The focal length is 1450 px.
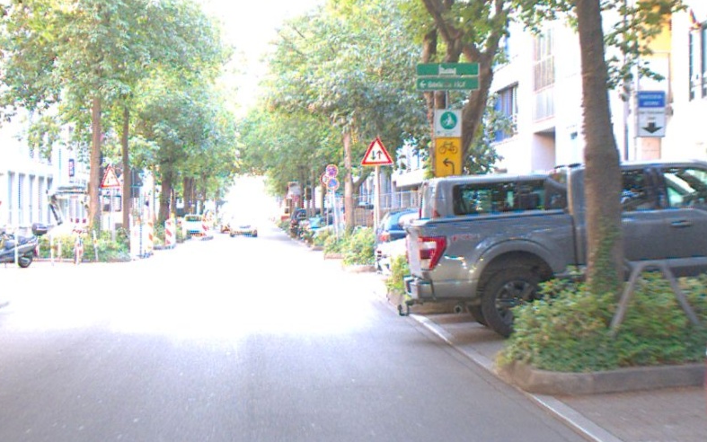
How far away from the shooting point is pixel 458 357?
15.8 meters

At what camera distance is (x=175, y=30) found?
47021 mm

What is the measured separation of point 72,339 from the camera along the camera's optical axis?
58.0ft

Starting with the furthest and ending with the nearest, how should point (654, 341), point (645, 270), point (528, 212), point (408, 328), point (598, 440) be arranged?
point (408, 328) > point (528, 212) > point (645, 270) > point (654, 341) > point (598, 440)

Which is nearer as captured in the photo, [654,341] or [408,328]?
[654,341]

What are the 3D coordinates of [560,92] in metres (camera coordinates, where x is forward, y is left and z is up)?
(42.92, -6.06, 3.62)

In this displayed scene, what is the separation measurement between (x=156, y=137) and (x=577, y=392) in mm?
63348

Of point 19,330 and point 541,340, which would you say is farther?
point 19,330

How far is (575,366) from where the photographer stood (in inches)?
497

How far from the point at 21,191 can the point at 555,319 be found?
6009 cm

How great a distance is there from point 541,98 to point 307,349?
30.8 metres

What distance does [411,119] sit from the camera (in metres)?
36.9

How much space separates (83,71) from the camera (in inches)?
1721

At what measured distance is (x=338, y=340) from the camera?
17482 mm

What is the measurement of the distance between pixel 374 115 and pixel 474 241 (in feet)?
63.4

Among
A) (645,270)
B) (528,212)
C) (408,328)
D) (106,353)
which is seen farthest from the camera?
(408,328)

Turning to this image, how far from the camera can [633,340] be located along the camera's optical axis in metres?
12.9

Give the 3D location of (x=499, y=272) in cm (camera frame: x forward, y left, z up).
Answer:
(1776, -178, -60)

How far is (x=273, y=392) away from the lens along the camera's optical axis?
12.4m

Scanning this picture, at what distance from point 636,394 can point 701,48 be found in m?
15.5

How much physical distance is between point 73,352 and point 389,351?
11.5ft

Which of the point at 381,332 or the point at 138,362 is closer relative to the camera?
the point at 138,362

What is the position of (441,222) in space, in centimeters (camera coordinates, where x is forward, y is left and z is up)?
(1771, -107, -1)
